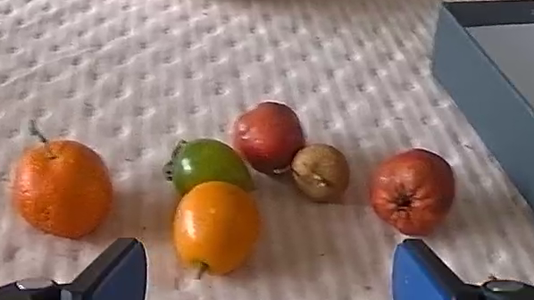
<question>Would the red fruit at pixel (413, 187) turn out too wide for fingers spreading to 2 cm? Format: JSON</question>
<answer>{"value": true}</answer>
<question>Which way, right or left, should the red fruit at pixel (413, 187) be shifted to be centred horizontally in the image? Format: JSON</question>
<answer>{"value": "left"}</answer>
